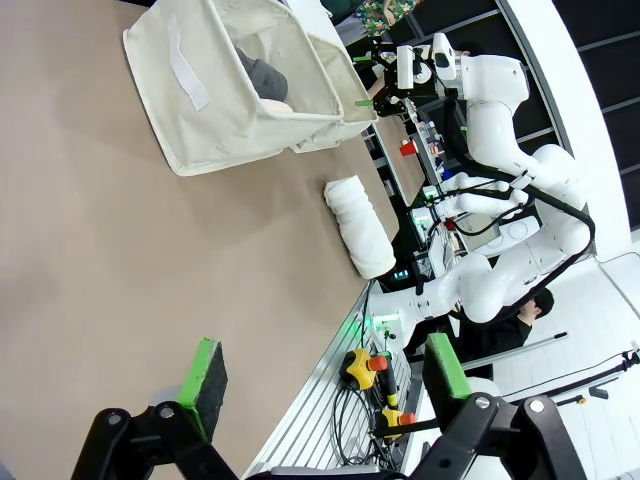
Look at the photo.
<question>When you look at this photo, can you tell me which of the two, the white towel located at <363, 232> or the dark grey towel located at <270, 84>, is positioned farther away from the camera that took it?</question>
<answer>the white towel</answer>
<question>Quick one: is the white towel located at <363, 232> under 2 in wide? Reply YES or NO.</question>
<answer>NO</answer>
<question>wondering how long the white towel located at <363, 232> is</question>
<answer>20.9 cm</answer>
